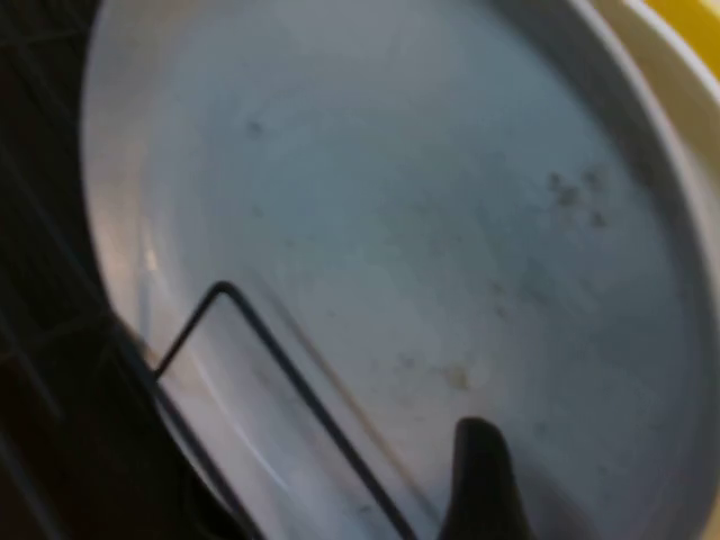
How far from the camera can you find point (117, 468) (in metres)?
0.239

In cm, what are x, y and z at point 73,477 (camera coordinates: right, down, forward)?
(-9.4, 6.8, 23.2)

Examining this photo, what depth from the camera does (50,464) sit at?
0.231m

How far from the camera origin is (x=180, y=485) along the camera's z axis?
0.244 metres

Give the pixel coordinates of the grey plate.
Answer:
(394, 225)

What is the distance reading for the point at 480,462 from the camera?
96 mm

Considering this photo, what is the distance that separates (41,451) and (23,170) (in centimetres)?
11.7

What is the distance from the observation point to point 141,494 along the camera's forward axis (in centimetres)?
23.8

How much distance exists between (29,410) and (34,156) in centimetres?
11.0

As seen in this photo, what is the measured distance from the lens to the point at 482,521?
3.26 inches

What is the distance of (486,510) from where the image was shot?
0.278 ft

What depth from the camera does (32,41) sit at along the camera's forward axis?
1.025 ft

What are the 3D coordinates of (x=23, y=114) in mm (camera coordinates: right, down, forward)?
(-140, -70, 293)
